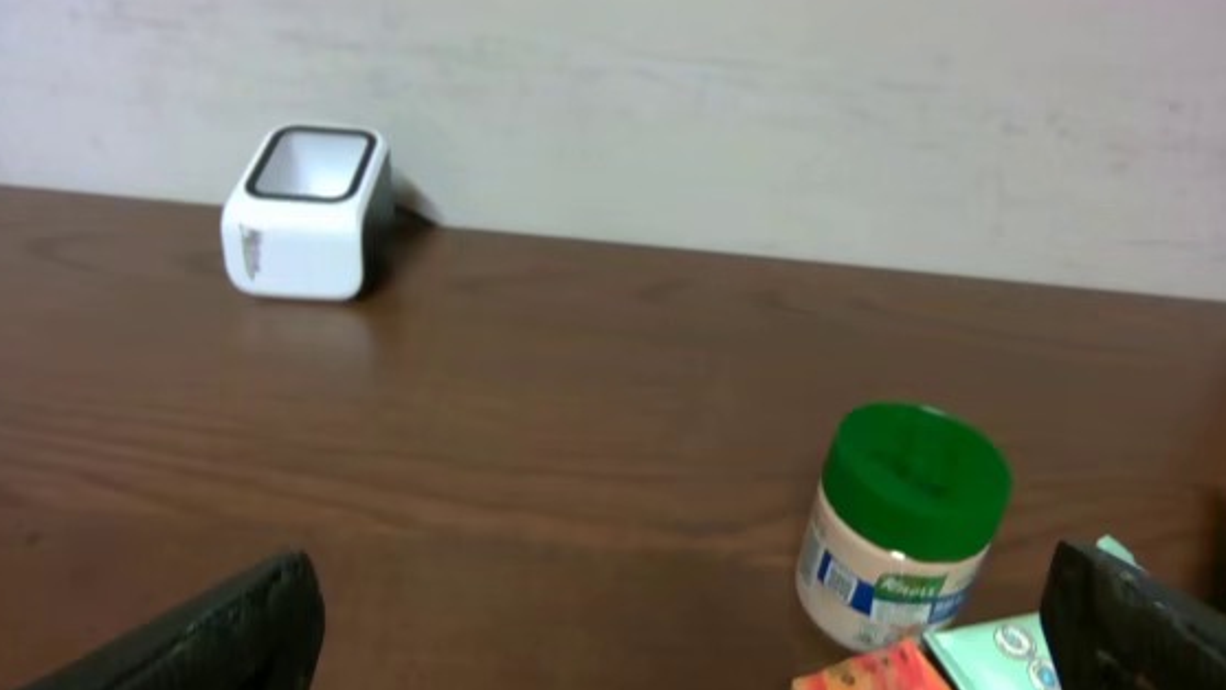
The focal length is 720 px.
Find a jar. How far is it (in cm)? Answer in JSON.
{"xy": [912, 486], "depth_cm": 25.2}
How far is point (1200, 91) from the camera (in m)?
0.56
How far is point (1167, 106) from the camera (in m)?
0.57
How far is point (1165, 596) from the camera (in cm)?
7.5
